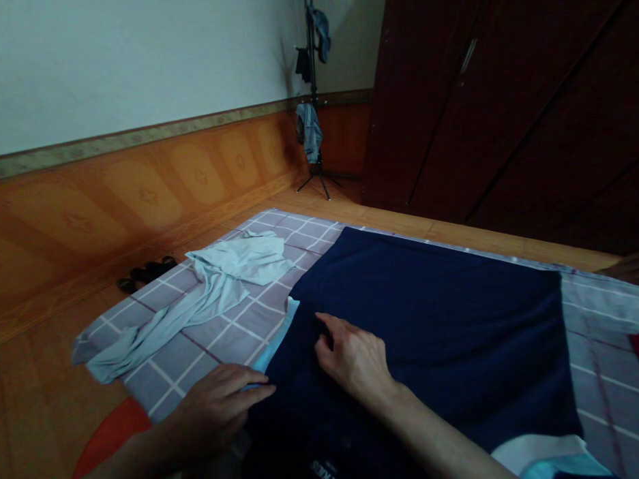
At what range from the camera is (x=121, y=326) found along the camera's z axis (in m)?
0.35

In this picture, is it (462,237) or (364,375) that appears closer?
(364,375)

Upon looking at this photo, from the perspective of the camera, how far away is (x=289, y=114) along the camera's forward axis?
1779 millimetres

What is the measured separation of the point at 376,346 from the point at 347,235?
1.026 feet

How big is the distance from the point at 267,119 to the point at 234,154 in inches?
18.63

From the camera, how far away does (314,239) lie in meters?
0.53

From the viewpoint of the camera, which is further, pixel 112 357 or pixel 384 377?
pixel 112 357

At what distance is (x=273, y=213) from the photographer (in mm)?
629

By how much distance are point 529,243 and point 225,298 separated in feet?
6.30

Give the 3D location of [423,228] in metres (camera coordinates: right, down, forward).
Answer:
(0.714, -0.100, 1.583)

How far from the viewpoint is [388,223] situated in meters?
1.60

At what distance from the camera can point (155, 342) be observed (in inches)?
12.74

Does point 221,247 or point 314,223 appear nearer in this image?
point 221,247

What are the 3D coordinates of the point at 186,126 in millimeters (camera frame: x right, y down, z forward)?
(-795, -900, 1164)

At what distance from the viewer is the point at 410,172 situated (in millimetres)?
1415

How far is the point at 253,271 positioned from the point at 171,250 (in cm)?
144.0

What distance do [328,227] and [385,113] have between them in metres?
1.14

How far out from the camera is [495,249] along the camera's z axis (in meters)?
1.37

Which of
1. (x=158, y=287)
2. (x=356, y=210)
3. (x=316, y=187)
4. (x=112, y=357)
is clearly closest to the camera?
(x=112, y=357)

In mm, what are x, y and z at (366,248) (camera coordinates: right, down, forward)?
(101, 24, 481)

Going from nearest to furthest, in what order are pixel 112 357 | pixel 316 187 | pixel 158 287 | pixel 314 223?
pixel 112 357
pixel 158 287
pixel 314 223
pixel 316 187

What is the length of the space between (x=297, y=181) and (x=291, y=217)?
1.75 meters

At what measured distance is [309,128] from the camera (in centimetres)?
147.1
